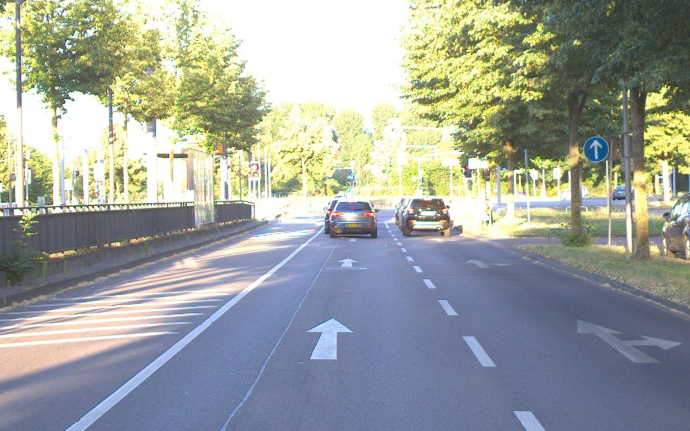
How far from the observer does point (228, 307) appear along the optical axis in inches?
919

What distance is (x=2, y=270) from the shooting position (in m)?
24.6

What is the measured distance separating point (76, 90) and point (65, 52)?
102 centimetres

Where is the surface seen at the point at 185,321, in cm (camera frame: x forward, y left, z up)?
(2037, 199, -132)

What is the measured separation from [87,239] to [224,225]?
26.7 meters

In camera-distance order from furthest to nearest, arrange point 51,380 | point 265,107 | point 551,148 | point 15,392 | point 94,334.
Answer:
1. point 551,148
2. point 265,107
3. point 94,334
4. point 51,380
5. point 15,392

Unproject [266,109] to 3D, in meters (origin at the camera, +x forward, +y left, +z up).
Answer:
(62.43, 3.02, 4.03)

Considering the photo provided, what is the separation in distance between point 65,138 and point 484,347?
56.3 ft

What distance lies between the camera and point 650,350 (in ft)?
55.6

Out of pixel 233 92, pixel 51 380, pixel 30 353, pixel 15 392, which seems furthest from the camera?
pixel 233 92

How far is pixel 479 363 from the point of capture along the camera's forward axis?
15.4 metres

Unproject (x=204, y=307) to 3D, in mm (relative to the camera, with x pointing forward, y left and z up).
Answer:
(23161, 2002, -1307)

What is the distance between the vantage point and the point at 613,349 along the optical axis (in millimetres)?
17089

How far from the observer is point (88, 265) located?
102ft

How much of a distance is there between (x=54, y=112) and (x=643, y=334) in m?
17.7

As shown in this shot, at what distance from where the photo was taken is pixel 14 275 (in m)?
25.1

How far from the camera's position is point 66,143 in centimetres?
3266

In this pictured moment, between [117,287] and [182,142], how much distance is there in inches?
936

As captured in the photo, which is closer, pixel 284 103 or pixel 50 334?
pixel 50 334

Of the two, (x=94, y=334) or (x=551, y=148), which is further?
(x=551, y=148)

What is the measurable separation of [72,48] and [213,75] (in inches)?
758

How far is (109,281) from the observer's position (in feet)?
97.2

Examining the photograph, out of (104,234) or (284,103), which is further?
(284,103)
